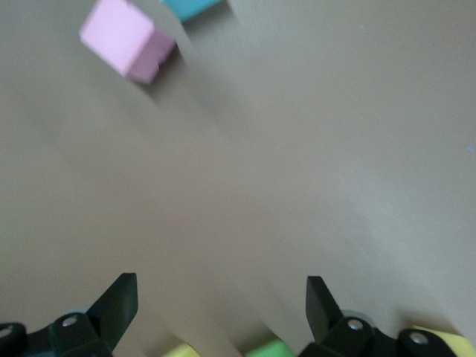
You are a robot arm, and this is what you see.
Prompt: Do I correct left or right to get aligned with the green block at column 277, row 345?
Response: Right.

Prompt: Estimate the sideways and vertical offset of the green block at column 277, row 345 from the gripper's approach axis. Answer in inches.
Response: 2.4 in to the right; 7.6 in down.

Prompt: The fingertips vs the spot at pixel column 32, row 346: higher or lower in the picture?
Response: Higher.

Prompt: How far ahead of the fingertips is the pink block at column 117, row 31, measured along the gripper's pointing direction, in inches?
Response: 5.8 in.

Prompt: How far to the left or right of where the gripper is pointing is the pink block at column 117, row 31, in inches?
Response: 4.5 in to the left.

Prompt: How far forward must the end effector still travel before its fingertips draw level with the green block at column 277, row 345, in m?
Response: 0.228 m.

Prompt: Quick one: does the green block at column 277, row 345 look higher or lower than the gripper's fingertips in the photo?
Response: Lower.

